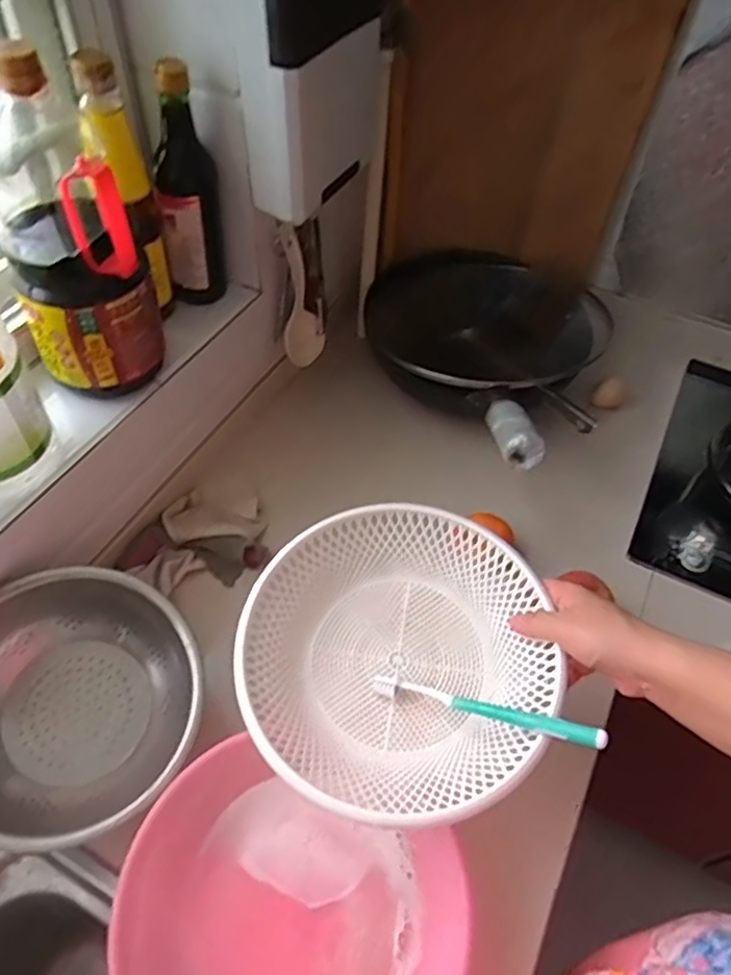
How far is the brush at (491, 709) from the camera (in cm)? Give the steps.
Opposite edges: (373, 682), (608, 742)
Actual size across the line of sight ≈ 19.0 cm
Apparent size = √((608 − 373)² + (742 − 682)²) = 243 px
Focal length ≈ 650 px
Depth = focal length × actual size ÷ apparent size = 650 × 19.0 ÷ 243 = 50.8 cm
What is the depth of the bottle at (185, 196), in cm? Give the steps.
Opposite edges: (174, 57), (198, 304)
Actual size across the line of sight ≈ 27.0 cm
Apparent size = √((198 − 174)² + (304 − 57)²) = 248 px
Depth = focal length × actual size ÷ apparent size = 650 × 27.0 ÷ 248 = 70.8 cm
